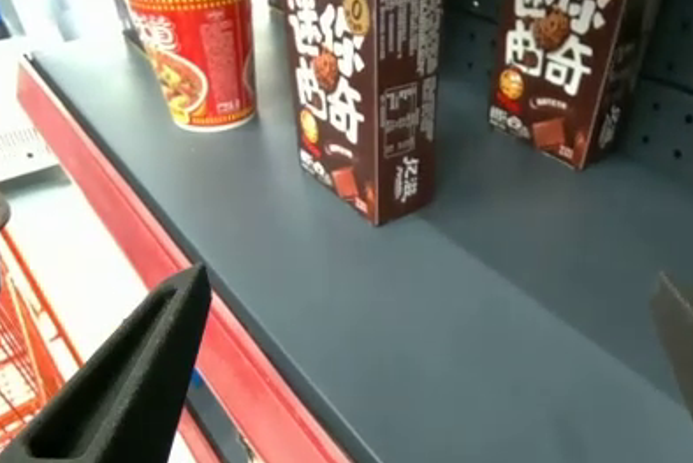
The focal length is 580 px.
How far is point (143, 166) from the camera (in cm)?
36.0
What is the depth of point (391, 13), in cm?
25.8
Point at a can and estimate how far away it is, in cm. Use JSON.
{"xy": [190, 20], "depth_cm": 35.9}
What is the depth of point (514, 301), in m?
0.278
